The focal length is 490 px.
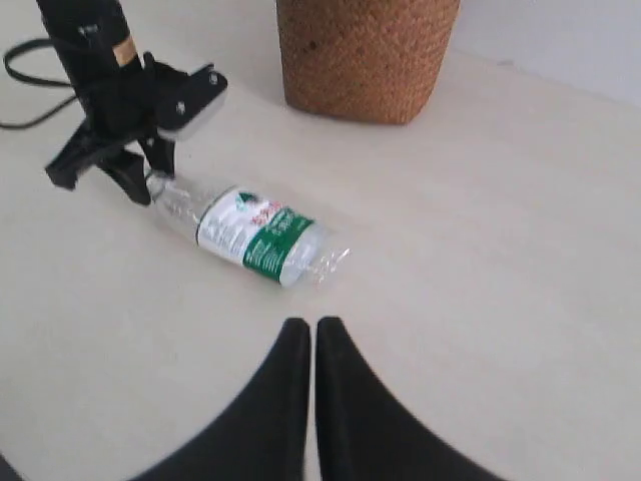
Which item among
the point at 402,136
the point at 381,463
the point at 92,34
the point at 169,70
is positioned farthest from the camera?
the point at 402,136

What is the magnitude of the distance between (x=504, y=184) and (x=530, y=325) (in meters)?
0.174

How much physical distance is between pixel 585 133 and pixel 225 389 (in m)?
0.504

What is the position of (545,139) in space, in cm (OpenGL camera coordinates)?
(26.8, 9.4, -59.0)

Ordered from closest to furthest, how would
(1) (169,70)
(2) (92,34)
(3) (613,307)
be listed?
(2) (92,34) → (1) (169,70) → (3) (613,307)

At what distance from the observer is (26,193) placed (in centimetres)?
52.6

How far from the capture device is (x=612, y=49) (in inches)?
23.81

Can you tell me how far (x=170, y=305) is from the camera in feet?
1.418

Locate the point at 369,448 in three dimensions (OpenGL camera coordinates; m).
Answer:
(0.007, -0.030, -0.066)

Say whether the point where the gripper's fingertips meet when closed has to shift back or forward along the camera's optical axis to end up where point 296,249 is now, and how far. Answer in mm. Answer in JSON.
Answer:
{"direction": "forward", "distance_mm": 293}

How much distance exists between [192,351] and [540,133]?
18.35 inches

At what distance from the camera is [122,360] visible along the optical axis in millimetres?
397

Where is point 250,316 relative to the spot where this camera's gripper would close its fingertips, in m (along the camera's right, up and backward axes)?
(-0.058, -0.051, -0.304)

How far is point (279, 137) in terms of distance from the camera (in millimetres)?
591

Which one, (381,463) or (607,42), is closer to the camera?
(381,463)

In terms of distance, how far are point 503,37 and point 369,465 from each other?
71.8 cm

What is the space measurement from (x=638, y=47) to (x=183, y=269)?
0.574 m

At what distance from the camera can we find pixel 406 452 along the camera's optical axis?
6.5cm

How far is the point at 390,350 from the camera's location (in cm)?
40.3

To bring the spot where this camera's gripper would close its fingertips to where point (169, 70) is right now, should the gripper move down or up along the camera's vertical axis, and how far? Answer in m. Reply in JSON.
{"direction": "up", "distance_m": 0.146}

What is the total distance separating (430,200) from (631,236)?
0.194m

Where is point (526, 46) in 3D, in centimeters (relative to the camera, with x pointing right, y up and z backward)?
(27.7, 23.1, -66.6)

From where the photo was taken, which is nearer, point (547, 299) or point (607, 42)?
point (547, 299)

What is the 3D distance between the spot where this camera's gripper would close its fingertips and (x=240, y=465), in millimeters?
60

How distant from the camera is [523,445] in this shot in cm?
35.4

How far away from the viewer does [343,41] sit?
20.42 inches
